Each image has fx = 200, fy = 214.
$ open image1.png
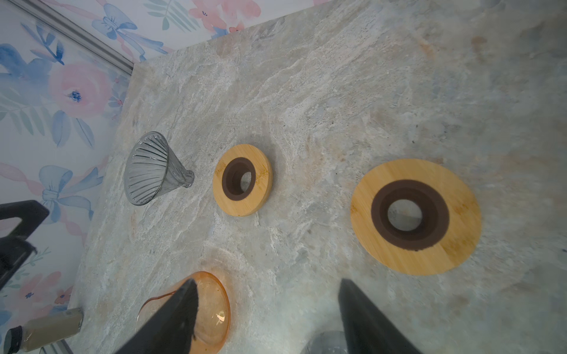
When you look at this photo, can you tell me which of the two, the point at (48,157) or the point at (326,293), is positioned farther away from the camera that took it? The point at (48,157)
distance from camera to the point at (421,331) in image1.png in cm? Approx. 18.5 centimeters
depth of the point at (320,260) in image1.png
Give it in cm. Approx. 23.9 centimeters
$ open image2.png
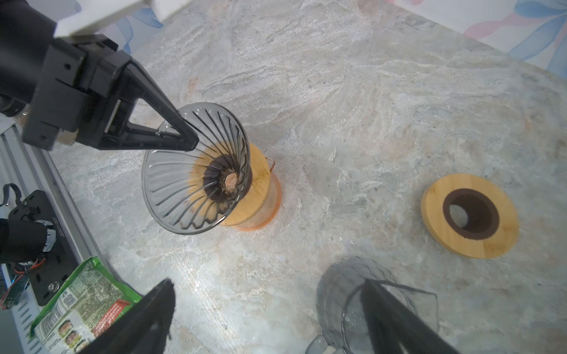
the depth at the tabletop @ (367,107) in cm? Approx. 34.2 centimeters
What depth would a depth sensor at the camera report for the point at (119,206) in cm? Approx. 35.7 centimeters
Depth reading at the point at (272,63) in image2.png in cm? Approx. 40.4 centimeters
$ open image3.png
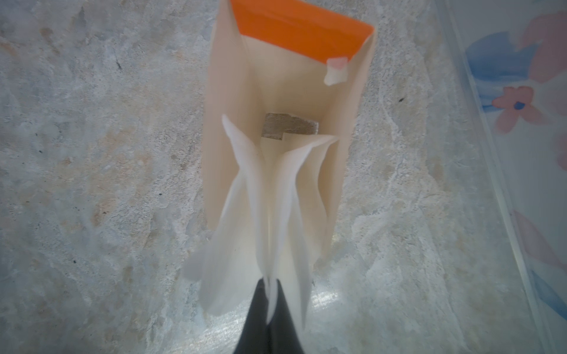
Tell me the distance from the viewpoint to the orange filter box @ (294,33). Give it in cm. Approx. 7.4 centimeters
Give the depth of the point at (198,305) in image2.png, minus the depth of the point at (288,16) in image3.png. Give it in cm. 21.9 centimeters
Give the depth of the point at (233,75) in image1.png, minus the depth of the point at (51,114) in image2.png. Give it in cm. 25.4 centimeters
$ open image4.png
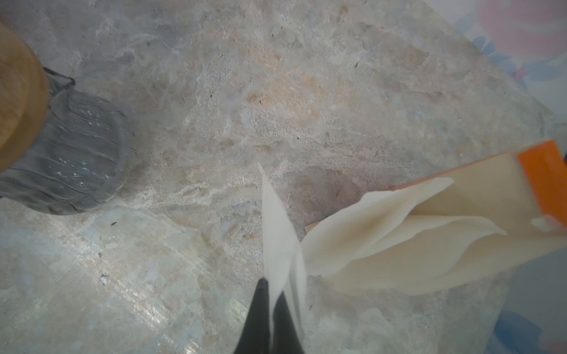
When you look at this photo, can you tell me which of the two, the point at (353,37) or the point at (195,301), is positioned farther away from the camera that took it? The point at (353,37)
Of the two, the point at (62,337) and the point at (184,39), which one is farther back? The point at (184,39)
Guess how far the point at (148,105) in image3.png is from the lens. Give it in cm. Approx. 20.2 centimeters
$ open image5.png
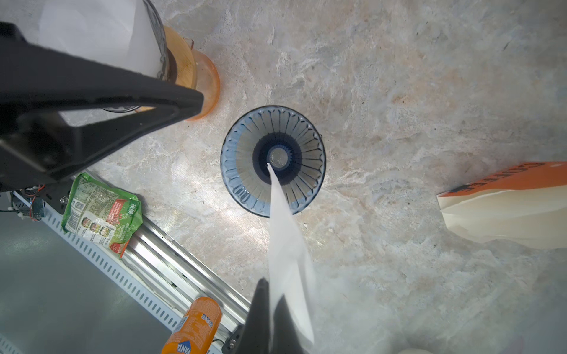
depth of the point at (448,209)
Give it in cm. Approx. 29.5 centimeters
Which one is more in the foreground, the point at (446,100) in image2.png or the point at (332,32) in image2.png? The point at (446,100) in image2.png
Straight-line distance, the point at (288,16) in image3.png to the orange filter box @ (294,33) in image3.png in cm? Approx. 0.6 centimeters
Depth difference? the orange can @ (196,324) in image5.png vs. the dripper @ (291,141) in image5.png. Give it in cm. Approx. 10.9 centimeters
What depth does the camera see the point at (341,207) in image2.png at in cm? Approx. 30.0 centimeters
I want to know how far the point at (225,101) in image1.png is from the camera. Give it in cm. Approx. 37.0 centimeters
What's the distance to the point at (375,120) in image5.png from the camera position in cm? Approx. 30.9 centimeters
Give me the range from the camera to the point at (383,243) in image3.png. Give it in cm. Approx. 19.7 centimeters
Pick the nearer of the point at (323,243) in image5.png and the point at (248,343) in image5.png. The point at (248,343) in image5.png
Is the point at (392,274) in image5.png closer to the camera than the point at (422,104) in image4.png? No
